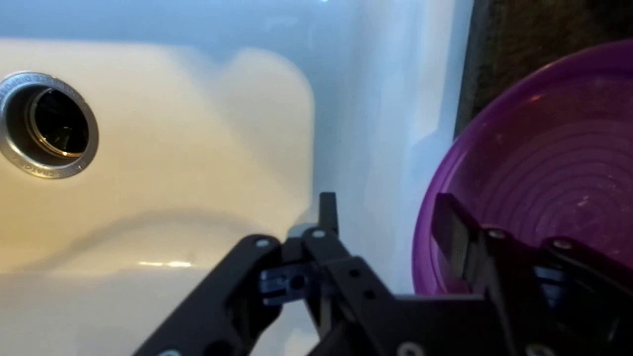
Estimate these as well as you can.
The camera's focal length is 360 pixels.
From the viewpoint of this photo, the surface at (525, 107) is 17.7 cm away.
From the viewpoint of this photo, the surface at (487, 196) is 19.1 cm away.
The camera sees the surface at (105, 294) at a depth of 44.5 cm.
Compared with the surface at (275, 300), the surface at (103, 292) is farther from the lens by 32.7 cm.
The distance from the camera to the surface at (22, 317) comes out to 44.3 cm.
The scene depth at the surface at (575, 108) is 17.8 cm.
